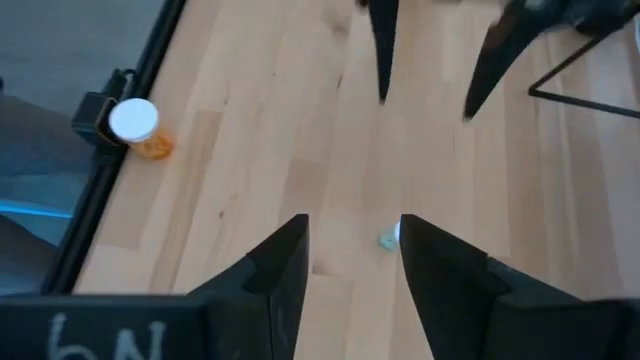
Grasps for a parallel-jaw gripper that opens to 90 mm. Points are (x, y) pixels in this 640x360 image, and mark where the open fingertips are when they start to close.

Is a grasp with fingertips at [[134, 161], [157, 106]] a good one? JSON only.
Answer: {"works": true}

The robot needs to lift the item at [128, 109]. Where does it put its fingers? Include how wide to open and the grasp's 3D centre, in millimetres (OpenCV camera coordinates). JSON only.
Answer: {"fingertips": [[116, 151], [171, 115]], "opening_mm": 67, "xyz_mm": [-188, -49, 352]}

